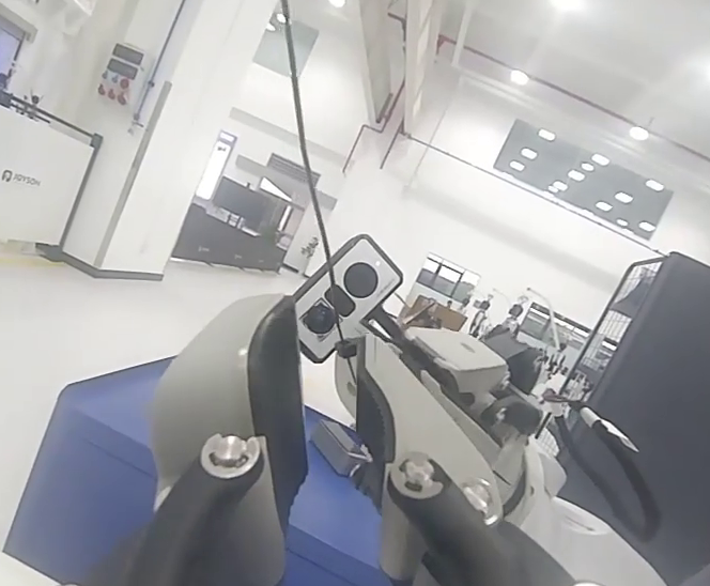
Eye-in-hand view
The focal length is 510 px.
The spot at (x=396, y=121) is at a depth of 805 cm.
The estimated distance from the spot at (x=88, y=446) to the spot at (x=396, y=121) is 802 cm.
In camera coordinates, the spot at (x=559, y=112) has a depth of 735 cm.
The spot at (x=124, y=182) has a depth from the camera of 407 cm.
